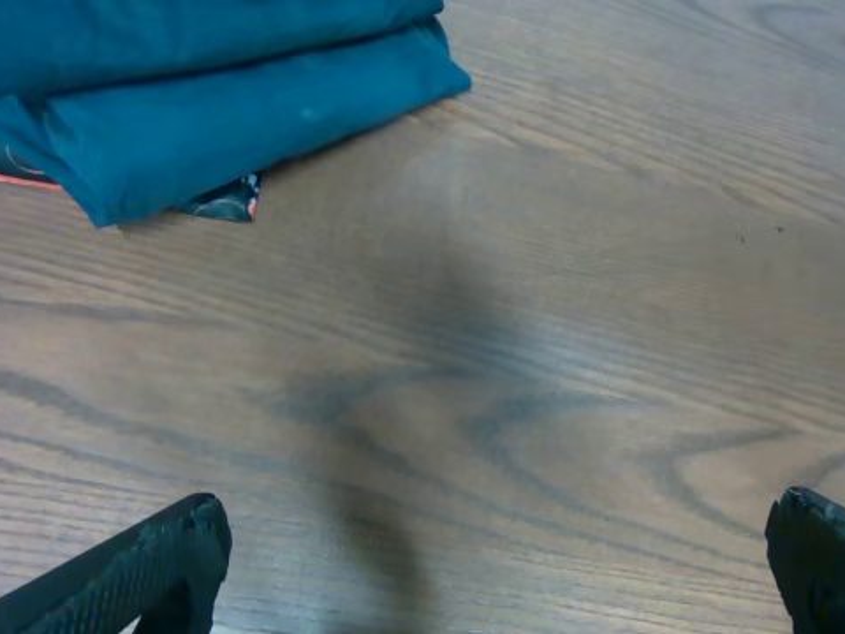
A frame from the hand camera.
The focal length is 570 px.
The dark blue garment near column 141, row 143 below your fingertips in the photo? no
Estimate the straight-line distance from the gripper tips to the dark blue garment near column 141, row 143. 11.0 in
